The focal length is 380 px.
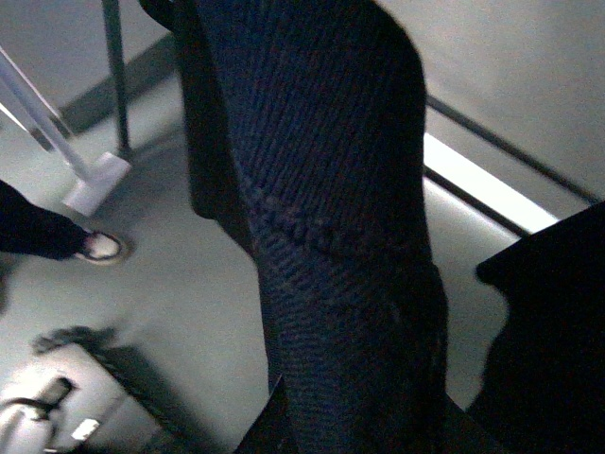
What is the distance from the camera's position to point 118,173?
1.197m

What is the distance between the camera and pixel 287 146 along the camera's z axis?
2.44 inches

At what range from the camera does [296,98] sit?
6.0 centimetres

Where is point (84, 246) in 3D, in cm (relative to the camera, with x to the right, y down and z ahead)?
(-62.8, 4.3, 107.6)

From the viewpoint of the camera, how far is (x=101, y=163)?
120.1cm

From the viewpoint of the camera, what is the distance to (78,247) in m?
1.068

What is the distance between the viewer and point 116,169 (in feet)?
3.922

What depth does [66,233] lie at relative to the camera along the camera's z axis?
3.381 feet

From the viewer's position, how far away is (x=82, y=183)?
3.826ft

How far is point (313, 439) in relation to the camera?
0.221ft
